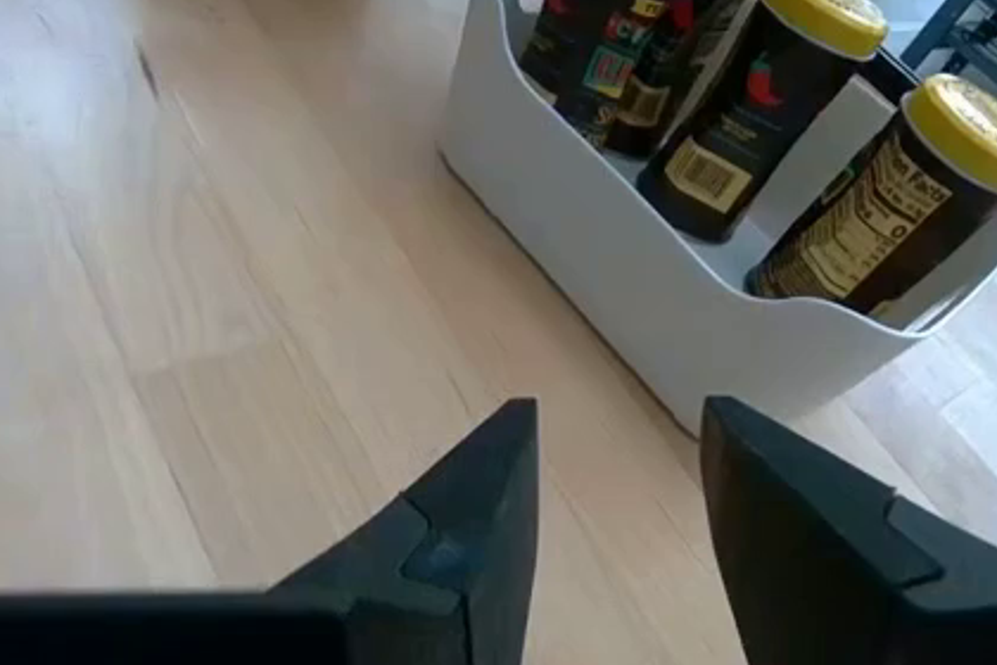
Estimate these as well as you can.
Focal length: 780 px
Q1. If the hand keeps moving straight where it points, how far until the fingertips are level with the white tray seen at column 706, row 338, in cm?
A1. Still 12.8 cm.

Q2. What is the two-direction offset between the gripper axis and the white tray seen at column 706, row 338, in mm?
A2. The sideways and vertical offset from the gripper's axis to the white tray seen at column 706, row 338 is 36 mm to the right and 41 mm down.

